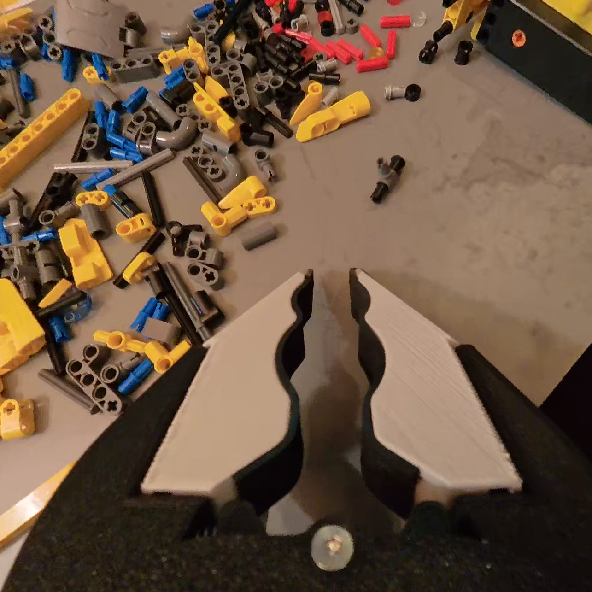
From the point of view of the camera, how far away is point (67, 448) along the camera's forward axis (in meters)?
0.16

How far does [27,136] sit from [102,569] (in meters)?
0.22

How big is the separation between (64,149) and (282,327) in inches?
6.96

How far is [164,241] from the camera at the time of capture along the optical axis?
18.2 centimetres

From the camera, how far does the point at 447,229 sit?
163 millimetres

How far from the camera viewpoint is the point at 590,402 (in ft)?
0.54

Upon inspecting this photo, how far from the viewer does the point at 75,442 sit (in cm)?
15.9

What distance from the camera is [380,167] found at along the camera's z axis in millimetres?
173

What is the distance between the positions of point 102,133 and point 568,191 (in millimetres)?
226

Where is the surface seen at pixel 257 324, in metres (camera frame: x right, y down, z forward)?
(-0.010, 0.008, 0.104)

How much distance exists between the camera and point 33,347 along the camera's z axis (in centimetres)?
16.7

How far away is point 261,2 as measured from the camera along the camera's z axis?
0.700ft

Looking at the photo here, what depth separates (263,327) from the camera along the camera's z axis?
0.10m

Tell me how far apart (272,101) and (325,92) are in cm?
2.7

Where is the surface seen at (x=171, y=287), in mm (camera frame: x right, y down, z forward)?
(-53, -3, 171)

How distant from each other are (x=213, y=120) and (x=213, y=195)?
44 mm

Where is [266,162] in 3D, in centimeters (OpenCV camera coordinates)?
(-1.2, -6.2, 18.0)

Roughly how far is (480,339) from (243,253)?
0.11 metres
